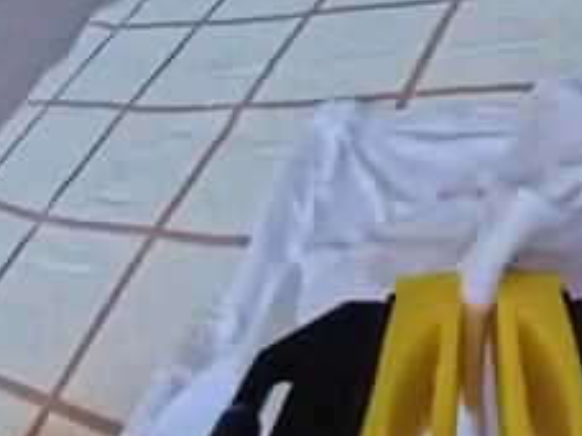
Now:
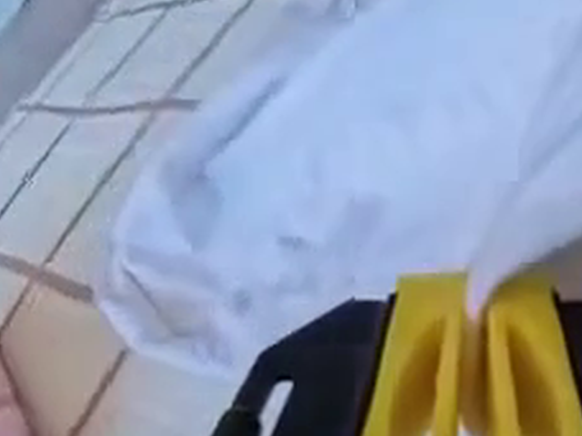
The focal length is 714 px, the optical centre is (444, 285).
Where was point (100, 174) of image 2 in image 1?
[100, 301]
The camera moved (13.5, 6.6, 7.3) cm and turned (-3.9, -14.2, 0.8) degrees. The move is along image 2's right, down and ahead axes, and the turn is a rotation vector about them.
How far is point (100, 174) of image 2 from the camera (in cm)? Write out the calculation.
Match in image 1: (100, 301)
Lens distortion: too large to triangulate
Depth ≈ 53.5 cm
